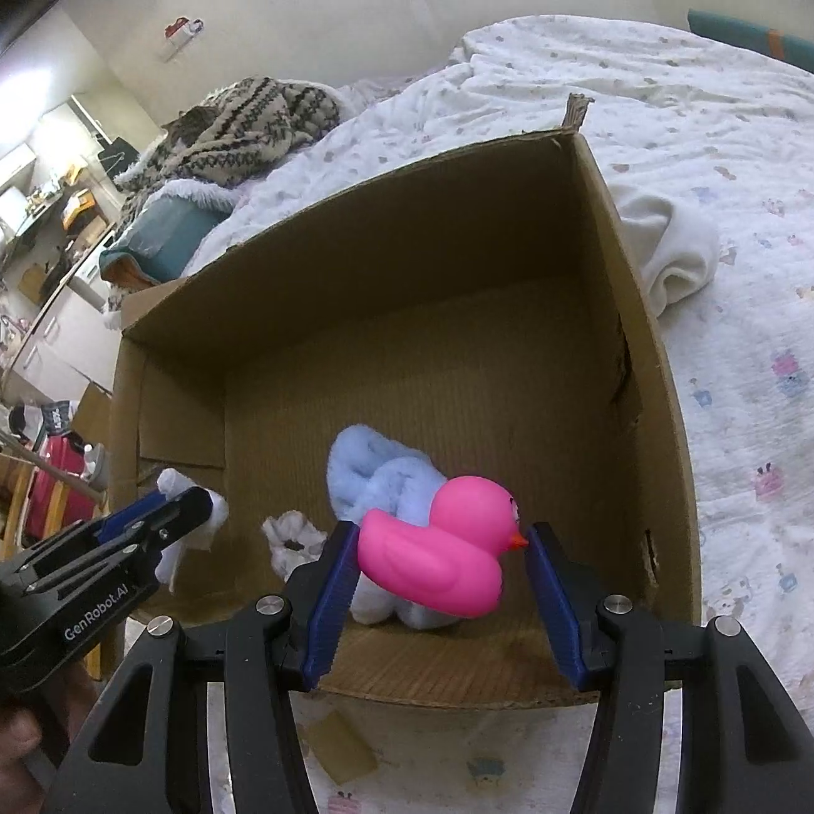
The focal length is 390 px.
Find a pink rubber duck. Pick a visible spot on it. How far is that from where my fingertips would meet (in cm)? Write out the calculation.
Where the fingertips would meet: pixel (448, 540), depth ≈ 12.9 cm
Pink rubber duck: pixel (443, 566), depth ≈ 9.8 cm
Forward = object depth - fingertip depth = 9.8 - 12.9 = -3.1 cm
Right of the fingertips ≈ -0.2 cm
Down from the fingertips ≈ -0.2 cm
Total distance = √(forward² + right² + down²) = √((-3.1)² + (-0.2)² + (-0.2)²) = 3.1 cm
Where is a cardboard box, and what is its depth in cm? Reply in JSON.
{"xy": [456, 303], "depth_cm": 21.8}
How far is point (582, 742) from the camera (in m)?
0.12
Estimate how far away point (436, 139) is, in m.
0.56
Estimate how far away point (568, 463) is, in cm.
18.5
